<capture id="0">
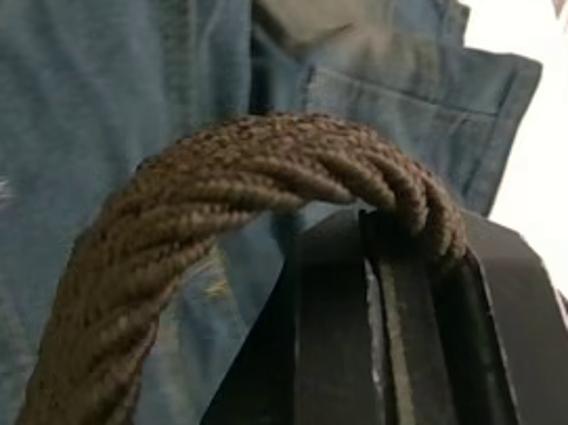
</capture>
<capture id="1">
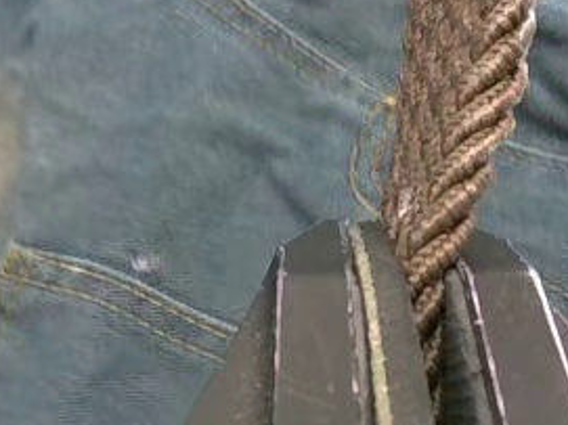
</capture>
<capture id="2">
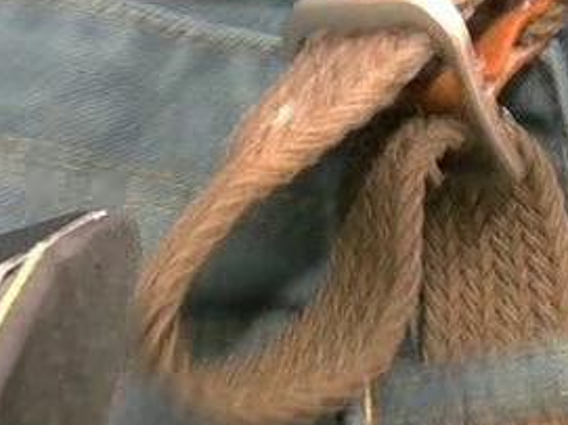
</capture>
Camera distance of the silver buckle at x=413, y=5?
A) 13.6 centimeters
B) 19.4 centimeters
A
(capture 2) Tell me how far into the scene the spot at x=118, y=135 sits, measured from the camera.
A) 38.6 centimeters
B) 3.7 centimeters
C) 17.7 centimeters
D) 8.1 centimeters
C
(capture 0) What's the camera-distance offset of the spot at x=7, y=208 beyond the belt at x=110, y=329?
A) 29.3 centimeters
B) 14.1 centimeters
B
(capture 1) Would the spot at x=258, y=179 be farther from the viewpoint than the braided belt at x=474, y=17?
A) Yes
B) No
A
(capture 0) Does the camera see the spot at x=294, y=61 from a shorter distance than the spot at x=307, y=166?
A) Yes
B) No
B
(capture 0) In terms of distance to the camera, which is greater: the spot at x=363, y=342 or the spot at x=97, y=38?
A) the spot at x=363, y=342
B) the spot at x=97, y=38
B
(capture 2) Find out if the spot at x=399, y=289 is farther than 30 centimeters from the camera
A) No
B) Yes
A
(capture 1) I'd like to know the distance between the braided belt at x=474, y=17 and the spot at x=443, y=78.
0.7 centimeters
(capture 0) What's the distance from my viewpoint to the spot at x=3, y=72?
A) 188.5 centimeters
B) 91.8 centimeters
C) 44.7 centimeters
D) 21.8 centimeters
D
